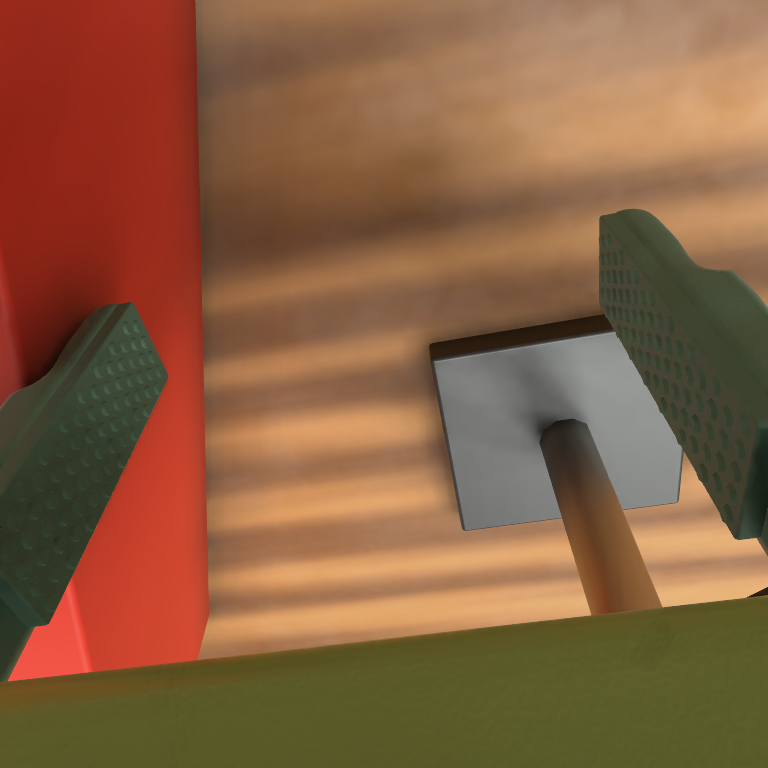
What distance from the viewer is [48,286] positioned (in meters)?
0.127

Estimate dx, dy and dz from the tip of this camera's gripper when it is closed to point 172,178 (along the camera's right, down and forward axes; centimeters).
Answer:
(-6.4, -4.7, 5.7)

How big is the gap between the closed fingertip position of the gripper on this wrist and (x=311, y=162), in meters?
0.113

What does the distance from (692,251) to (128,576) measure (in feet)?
0.801

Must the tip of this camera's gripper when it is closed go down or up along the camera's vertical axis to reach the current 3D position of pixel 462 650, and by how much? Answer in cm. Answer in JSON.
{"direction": "down", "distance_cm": 3.8}

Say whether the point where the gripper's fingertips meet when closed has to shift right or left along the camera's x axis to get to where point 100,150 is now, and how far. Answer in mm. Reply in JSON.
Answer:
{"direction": "left", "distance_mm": 61}

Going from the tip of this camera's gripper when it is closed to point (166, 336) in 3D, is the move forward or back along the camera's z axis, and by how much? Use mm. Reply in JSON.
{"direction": "forward", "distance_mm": 73}

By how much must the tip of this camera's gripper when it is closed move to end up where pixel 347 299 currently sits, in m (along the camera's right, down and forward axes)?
(-0.011, -0.017, 0.123)

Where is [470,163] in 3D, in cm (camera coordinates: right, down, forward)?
(3.2, -8.2, 23.5)

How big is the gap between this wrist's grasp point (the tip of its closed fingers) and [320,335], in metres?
0.136

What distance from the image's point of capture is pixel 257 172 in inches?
9.35

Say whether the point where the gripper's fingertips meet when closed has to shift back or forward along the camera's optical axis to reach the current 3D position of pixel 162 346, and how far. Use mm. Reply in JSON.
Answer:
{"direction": "forward", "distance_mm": 70}

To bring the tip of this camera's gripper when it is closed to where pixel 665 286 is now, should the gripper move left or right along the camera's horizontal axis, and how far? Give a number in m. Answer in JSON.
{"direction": "right", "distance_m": 0.051}

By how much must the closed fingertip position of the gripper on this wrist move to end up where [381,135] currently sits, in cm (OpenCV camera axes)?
(0.3, -7.2, 8.5)

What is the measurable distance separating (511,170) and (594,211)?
3.8 centimetres

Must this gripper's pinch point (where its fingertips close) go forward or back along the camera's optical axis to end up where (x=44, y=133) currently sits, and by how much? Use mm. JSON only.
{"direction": "back", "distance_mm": 27}

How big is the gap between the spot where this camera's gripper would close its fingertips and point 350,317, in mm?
129

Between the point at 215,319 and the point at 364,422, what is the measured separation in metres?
0.086

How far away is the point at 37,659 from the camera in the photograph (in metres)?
0.177

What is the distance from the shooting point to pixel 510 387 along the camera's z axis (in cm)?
27.6
